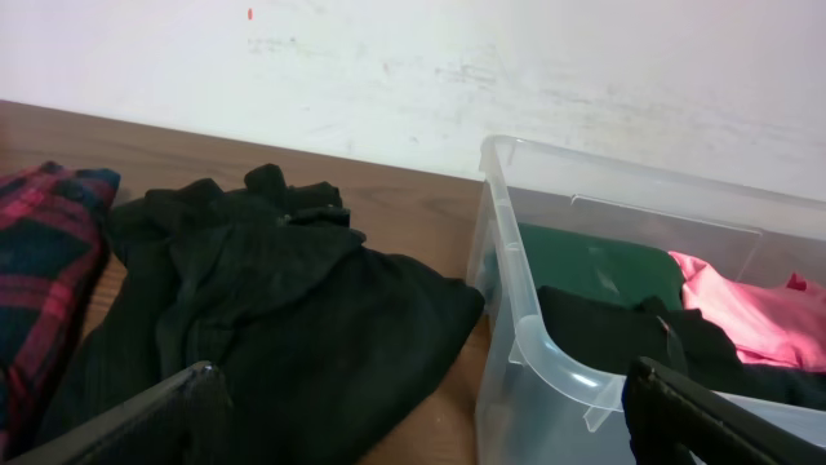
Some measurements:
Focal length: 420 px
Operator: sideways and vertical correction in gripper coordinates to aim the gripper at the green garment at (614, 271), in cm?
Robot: right 16.1 centimeters, down 10.4 centimeters
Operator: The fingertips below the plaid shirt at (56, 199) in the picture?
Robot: yes
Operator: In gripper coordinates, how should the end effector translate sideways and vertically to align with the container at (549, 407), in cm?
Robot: right 5.7 centimeters, down 6.9 centimeters
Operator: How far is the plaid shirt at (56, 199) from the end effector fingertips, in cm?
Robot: 36.2 centimeters
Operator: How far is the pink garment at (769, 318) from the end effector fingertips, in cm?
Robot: 39.2 centimeters
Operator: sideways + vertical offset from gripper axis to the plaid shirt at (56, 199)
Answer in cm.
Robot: left 27.8 centimeters, down 4.5 centimeters
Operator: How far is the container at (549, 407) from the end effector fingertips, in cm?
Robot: 10.4 centimeters
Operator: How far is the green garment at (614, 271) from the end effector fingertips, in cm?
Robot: 29.1 centimeters
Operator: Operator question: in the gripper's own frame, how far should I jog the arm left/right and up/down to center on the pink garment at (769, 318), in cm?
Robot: right 29.7 centimeters, down 14.4 centimeters
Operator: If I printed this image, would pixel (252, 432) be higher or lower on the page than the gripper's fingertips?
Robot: lower
